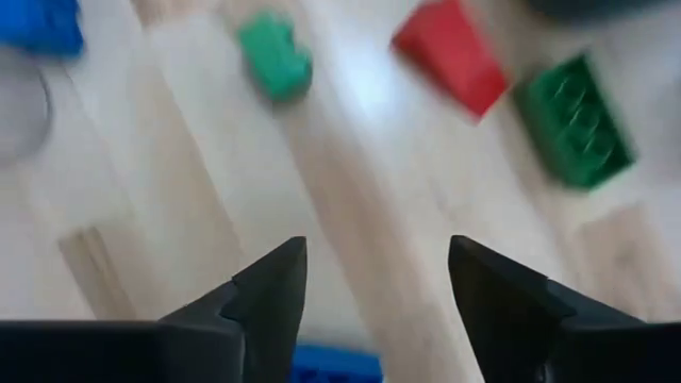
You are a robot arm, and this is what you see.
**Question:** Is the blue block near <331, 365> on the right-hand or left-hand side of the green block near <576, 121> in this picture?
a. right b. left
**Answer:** b

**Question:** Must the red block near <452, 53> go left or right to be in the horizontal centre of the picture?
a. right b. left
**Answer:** b

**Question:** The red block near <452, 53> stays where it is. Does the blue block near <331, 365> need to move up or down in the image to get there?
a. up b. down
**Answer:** a

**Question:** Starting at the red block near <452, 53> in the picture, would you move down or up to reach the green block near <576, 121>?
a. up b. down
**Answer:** b

